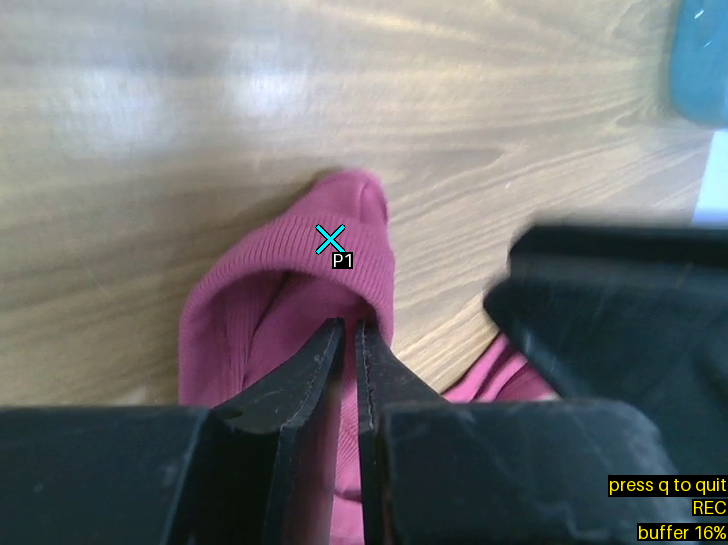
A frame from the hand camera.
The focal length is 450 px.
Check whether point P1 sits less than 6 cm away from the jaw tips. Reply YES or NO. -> YES
